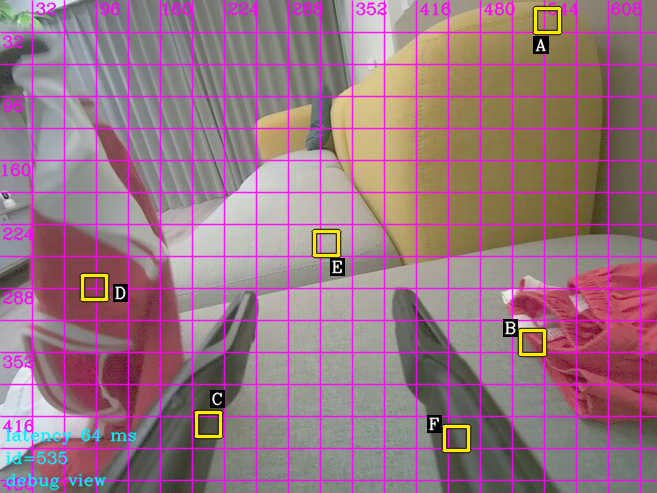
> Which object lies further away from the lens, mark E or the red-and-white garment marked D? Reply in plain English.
Out of mark E and the red-and-white garment marked D, the one further from the camera is mark E.
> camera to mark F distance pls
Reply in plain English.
Mark F appears at a camera distance of 0.063 meters.
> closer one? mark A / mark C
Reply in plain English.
Comparing how far mark A and mark C are from the camera, the nearer is mark C.
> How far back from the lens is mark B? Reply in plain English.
From where the picture was taken, mark B is about 0.256 meters away.
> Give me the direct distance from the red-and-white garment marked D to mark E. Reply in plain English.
The Euclidean distance from the red-and-white garment marked D to mark E measures 0.510 meters.
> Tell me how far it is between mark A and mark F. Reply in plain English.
Mark F lies at a distance from mark A of about 0.609 meters.
